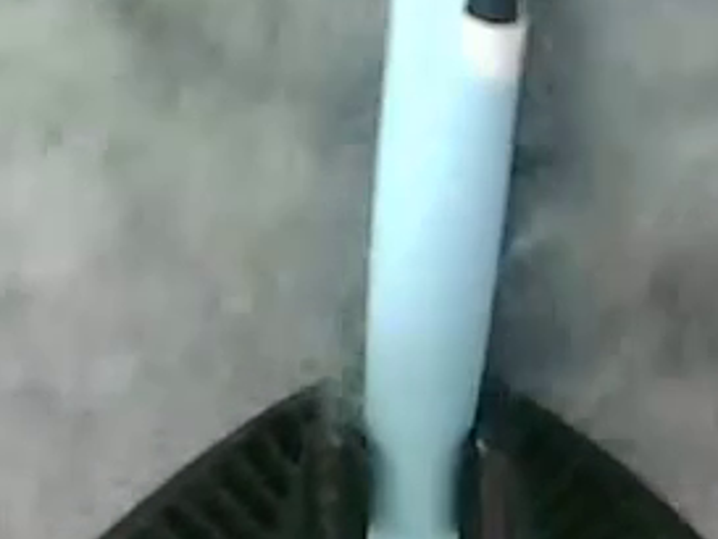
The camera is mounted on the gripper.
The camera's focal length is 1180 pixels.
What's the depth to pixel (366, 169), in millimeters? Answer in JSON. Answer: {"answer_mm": 107}
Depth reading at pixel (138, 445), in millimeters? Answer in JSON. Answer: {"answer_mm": 129}
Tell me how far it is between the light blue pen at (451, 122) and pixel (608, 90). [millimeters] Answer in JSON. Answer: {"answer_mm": 15}
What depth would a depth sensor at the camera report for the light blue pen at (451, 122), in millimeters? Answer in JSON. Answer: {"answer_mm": 93}
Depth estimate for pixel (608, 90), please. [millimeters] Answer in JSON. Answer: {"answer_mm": 98}
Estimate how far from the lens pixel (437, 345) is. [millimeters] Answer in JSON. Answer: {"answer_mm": 108}
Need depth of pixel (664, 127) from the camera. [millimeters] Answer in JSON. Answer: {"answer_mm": 99}
